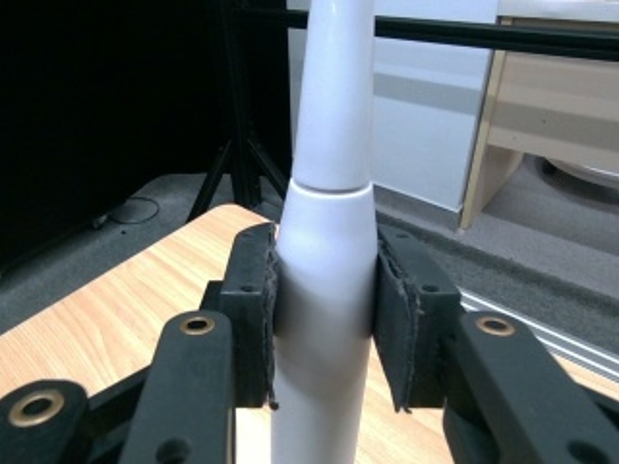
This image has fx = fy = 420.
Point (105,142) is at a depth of 1.41 m.
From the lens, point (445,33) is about 0.87 m away.
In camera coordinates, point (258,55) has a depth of 1.35 m.
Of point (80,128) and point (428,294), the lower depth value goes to point (428,294).
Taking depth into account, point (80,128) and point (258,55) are 0.63 m apart.
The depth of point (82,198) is 1.42 m.
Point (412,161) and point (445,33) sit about 0.58 m from each other.
